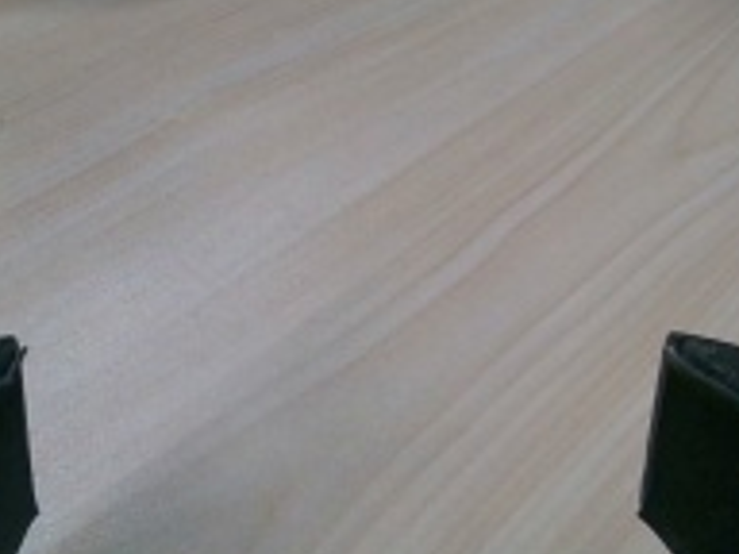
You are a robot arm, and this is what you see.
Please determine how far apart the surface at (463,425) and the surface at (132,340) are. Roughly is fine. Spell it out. sixty-six millimetres
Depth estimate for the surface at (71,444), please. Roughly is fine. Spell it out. one hundred thirty-eight millimetres
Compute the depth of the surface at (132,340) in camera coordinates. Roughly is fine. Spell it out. one hundred fifty-one millimetres
